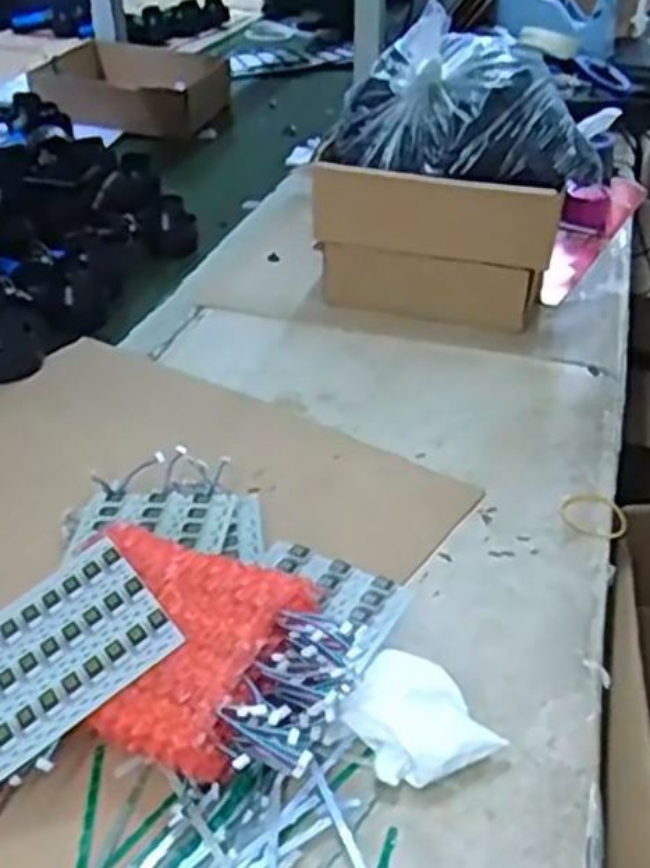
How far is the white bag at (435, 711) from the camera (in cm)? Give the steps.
Edge pixels: (380, 652), (478, 762)
Physical size ~ 7.8 cm
Size in the image = sqrt((478 - 380)**2 + (762 - 652)**2) = 147 px
Focal length ~ 940 px
Distance from the camera = focal length * physical size / size in the image = 940 * 7.8 / 147 = 49.9 cm
